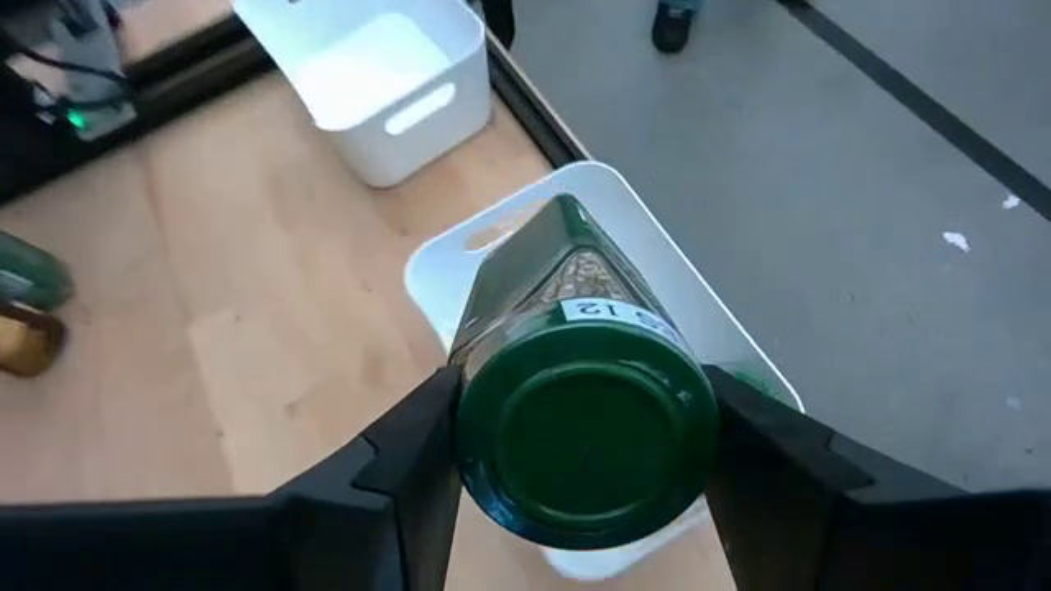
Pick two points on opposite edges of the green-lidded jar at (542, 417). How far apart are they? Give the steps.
True size ≈ 4.4 cm
Endpoints: (464, 482), (665, 315)
Apparent size = √((665 − 464)² + (482 − 315)²) = 261 px
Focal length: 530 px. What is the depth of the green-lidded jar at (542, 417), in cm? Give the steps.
Depth = focal length × true size ÷ apparent size = 530 × 4.4 ÷ 261 = 8.9 cm
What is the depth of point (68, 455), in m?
0.368
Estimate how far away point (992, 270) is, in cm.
116.8
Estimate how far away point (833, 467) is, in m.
0.065
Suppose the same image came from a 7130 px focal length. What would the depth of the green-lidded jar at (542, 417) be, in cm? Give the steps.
Depth = focal length × true size ÷ apparent size = 7130 × 4.4 ÷ 261 = 120.2 cm
